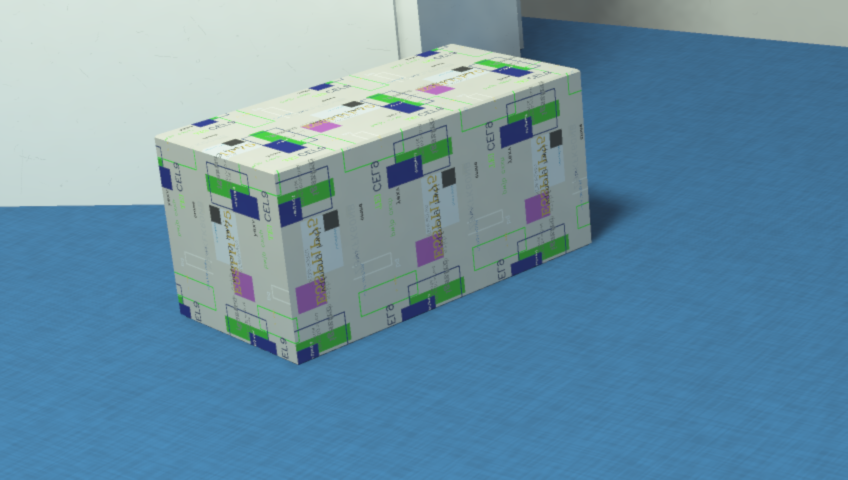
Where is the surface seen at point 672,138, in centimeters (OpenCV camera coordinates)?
(10.4, -4.3, 79.9)

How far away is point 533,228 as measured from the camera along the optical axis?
66.9cm

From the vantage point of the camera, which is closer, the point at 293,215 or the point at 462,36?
the point at 293,215

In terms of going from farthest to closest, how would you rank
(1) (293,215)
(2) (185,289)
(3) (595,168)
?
(3) (595,168), (2) (185,289), (1) (293,215)

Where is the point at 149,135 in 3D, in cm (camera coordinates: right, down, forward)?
(-11.1, -4.2, 76.9)

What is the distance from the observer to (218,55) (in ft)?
2.46

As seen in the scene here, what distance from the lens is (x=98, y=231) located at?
29.71 inches

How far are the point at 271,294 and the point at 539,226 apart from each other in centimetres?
11.0

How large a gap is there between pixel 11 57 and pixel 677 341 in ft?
1.04

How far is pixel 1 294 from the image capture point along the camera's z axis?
0.70m

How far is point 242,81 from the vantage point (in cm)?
75.2

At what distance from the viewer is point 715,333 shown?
607mm

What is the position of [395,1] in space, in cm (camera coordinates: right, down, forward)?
(-1.1, -9.1, 73.0)

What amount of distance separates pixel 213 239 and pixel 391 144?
6.8cm

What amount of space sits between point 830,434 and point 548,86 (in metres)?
0.18

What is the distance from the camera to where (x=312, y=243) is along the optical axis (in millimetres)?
606

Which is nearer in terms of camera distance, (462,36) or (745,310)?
(745,310)

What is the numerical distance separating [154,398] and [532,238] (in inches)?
5.93

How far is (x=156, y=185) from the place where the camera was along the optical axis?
77.6 centimetres

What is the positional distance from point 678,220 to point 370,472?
213 mm

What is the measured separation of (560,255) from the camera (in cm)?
68.1

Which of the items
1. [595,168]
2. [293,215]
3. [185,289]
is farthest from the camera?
[595,168]
